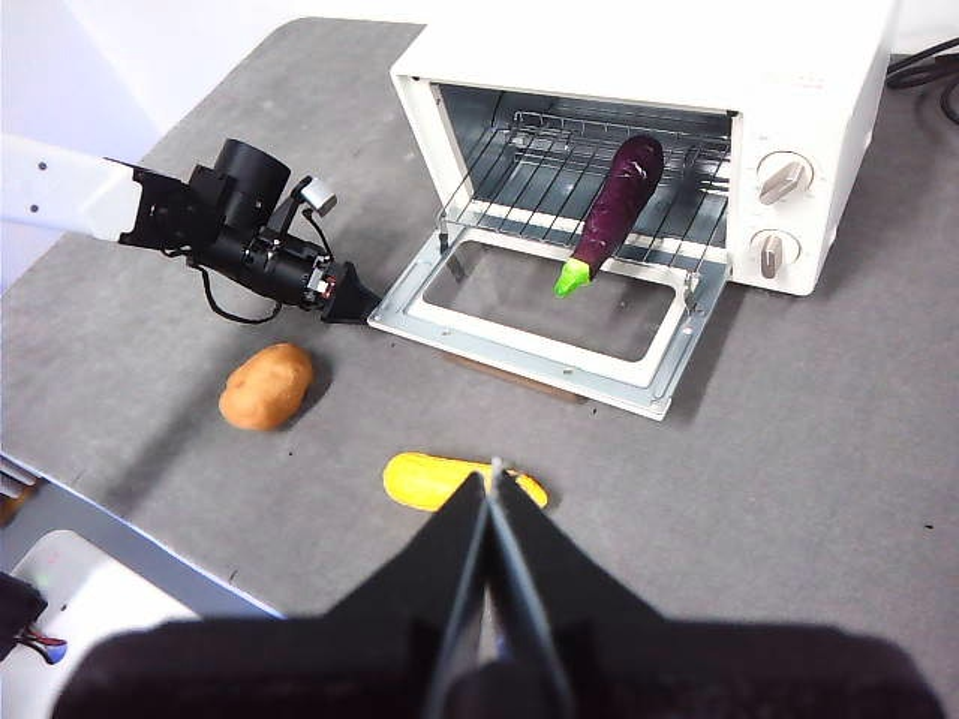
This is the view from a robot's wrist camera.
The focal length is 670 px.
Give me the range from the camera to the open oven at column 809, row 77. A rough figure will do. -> 443 mm.
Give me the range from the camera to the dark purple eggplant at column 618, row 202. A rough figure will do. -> 546 mm.
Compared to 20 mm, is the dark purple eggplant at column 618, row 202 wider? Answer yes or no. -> Yes.
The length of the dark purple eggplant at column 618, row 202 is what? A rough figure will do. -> 142 mm.
